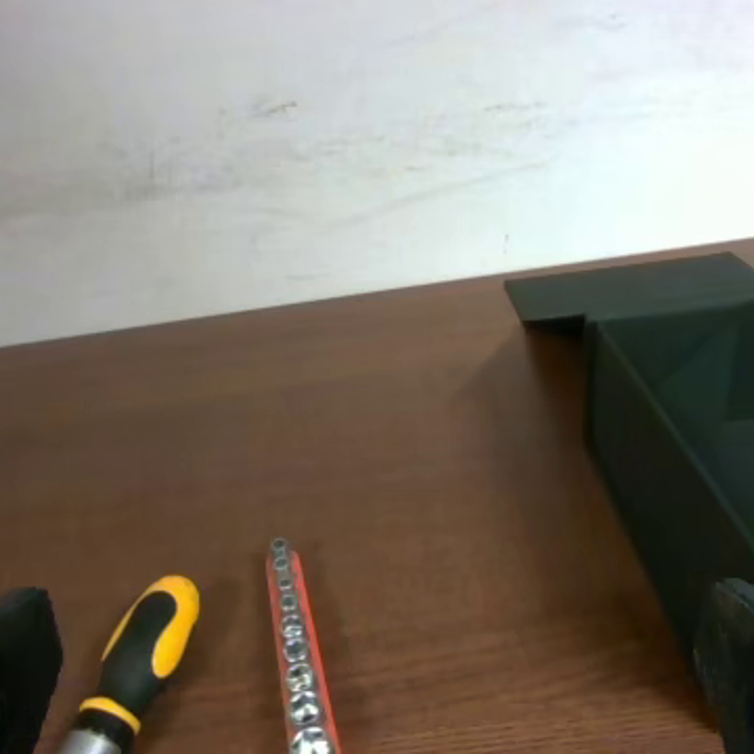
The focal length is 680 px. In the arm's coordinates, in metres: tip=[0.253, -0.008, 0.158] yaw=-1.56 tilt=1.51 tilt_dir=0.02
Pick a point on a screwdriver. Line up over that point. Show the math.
Screwdriver: pixel (145, 648)
Spot straight below the gripper: below the picture
Offset right in the picture ≈ -0.113 m
Offset up in the picture ≈ 0.113 m
Picture right, in the arm's axes = (cos(yaw), sin(yaw)) = (cos(-1.56), sin(-1.56)) = (0.011, -1.000)
Picture up, in the arm's axes = (-sin(yaw), cos(yaw)) = (1.000, 0.011)
Move = offset right * picture right + offset up * picture up = -0.113 * (0.011, -1.000) + 0.113 * (1.000, 0.011) = (0.112, 0.114) m
Target = tip + move = (0.253, -0.008) + (0.112, 0.114) = (0.365, 0.106) m
Distance to move = sqrt(0.112^2 + 0.114^2) = 0.160 m
Lined up before moving (within 0.02 m)? 0.160 >= 0.02, so no
